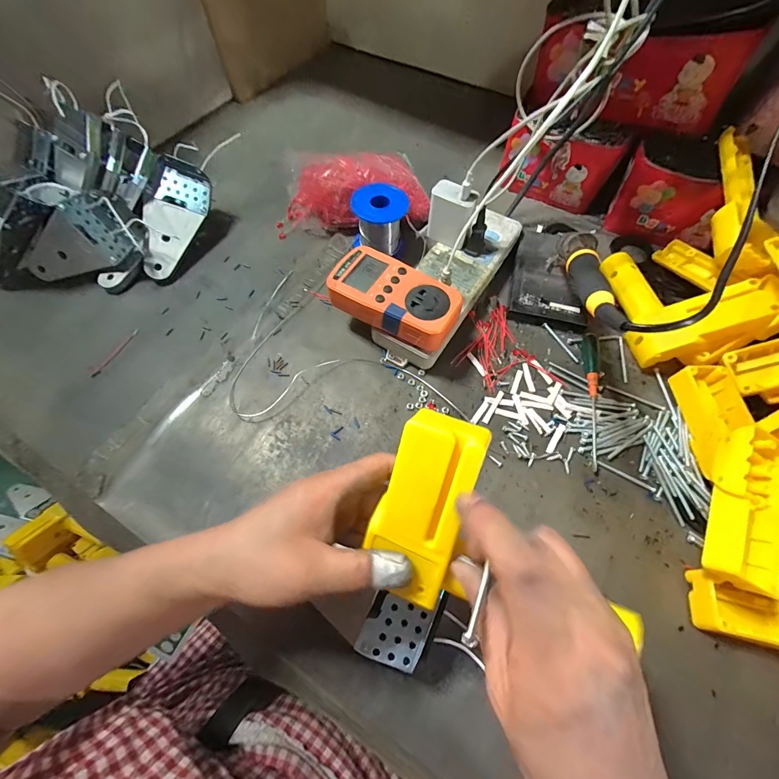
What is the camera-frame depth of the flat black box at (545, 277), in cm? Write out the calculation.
Edges: (547, 233), (547, 322)
Actual size parallel to the image plane ≈ 10.4 cm
Size in the image = 322 - 233 = 89 px
Focal length ≈ 360 px
Distance = focal length × actual size / size in the image = 360 × 10.4 / 89 = 42.1 cm
